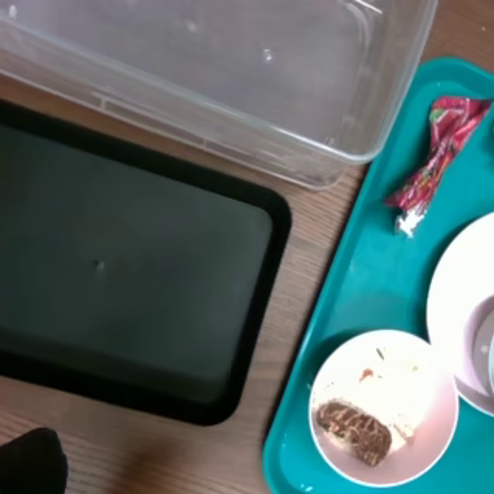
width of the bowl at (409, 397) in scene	119 mm
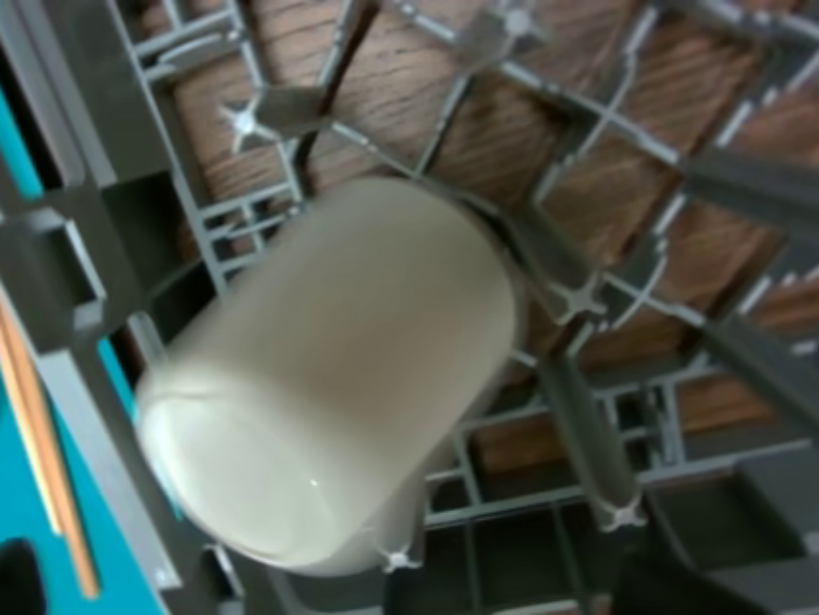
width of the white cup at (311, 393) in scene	57 mm
